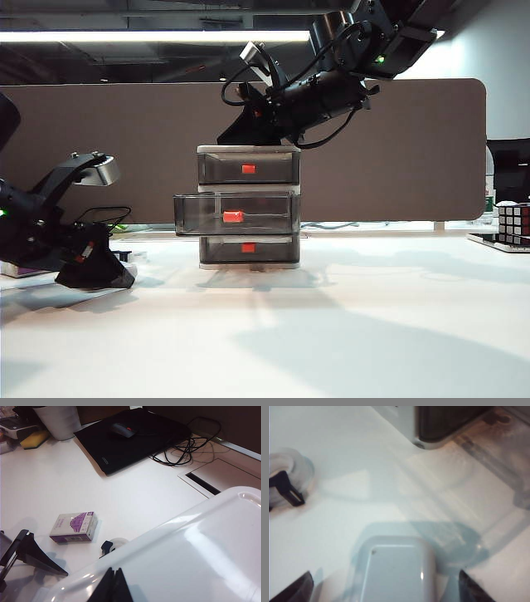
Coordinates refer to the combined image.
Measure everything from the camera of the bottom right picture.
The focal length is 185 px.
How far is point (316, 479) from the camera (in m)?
0.147
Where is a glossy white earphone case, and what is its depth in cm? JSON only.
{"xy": [395, 569], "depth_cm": 9.1}
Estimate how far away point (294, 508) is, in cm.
13.5
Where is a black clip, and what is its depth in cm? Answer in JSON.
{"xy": [285, 479], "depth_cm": 12.6}
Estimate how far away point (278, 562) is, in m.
0.117
